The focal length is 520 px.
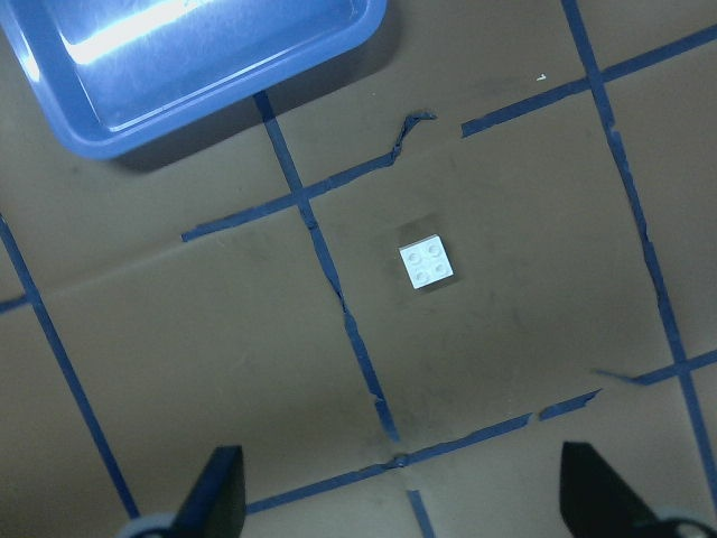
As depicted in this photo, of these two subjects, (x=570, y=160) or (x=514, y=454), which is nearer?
(x=570, y=160)

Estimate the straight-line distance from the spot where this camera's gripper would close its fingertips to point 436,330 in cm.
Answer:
26.5

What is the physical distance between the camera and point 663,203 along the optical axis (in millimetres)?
397

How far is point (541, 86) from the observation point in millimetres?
389

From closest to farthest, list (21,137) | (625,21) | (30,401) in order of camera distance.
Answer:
1. (625,21)
2. (21,137)
3. (30,401)

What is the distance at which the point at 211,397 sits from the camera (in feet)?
1.438

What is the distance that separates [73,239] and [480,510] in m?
0.406

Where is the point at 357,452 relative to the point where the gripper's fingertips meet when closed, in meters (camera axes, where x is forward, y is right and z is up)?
(0.279, -0.014, -0.097)

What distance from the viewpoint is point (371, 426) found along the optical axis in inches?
17.12

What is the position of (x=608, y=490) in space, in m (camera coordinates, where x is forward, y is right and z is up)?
(0.118, 0.056, -0.050)

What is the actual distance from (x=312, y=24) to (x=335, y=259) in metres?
0.179

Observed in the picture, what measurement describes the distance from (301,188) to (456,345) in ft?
0.578

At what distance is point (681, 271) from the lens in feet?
1.325

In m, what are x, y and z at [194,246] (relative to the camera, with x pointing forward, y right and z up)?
(0.420, -0.134, 0.019)

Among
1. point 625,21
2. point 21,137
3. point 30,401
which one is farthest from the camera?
point 30,401

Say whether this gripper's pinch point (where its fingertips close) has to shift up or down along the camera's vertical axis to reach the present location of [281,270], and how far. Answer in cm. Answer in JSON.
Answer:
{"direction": "up", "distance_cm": 5.6}

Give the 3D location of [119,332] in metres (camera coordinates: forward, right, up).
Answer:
(0.434, -0.201, -0.053)

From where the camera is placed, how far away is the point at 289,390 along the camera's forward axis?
1.423 feet

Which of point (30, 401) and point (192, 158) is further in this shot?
point (30, 401)

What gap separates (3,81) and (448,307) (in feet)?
1.300

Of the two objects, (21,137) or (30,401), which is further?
(30,401)

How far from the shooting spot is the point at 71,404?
44.5 centimetres

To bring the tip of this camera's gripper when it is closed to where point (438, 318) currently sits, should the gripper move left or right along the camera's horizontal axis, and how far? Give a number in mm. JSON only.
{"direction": "right", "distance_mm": 51}

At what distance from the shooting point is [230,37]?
0.395 m

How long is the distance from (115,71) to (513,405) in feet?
1.351

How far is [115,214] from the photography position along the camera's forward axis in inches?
16.52

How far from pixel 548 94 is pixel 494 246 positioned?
0.119 metres
